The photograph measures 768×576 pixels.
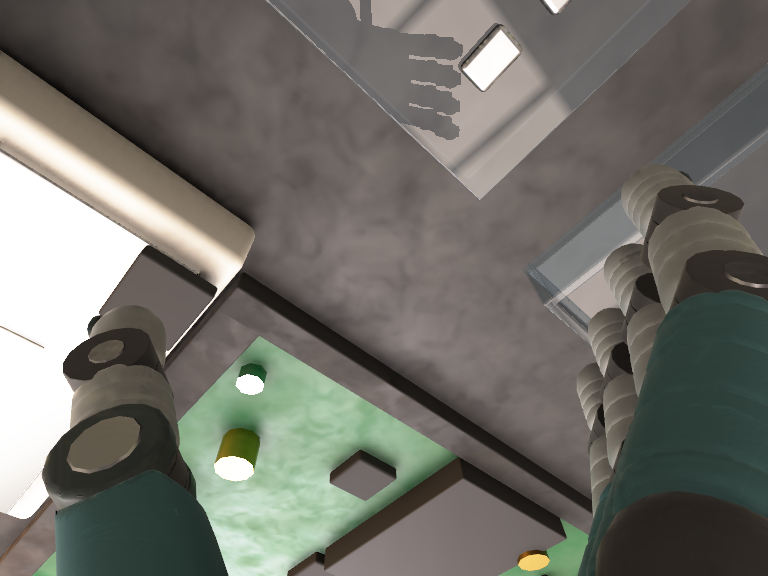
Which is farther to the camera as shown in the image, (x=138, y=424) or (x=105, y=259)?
(x=105, y=259)

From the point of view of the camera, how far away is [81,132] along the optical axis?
0.923ft

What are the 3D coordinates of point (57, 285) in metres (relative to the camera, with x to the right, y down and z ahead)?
(-0.210, -0.002, 0.302)

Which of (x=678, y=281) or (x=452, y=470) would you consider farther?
(x=452, y=470)

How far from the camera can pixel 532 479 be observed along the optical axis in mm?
497

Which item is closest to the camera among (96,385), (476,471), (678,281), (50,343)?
(678,281)

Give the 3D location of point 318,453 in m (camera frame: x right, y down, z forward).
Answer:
(-0.065, 0.165, 0.468)

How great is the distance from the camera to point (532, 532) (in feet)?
1.672

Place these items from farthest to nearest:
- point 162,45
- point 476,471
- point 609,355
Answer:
point 476,471, point 162,45, point 609,355

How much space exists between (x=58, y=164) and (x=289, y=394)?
0.816 feet

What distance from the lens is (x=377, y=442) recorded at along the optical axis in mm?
462

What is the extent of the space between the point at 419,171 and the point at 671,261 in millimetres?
261

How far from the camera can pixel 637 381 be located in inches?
3.89

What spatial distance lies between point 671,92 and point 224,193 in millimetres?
313

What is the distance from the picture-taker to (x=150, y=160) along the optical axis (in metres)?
0.313

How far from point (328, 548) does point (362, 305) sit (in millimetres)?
337

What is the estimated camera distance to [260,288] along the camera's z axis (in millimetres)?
375

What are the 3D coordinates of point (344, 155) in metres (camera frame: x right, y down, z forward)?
(-0.027, -0.092, 0.327)

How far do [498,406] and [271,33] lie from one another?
14.75 inches

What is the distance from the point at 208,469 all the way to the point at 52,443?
143mm

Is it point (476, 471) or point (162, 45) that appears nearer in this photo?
point (162, 45)

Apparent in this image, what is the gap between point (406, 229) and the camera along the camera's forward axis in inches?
14.13

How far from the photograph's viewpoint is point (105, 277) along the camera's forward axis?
11.83 inches
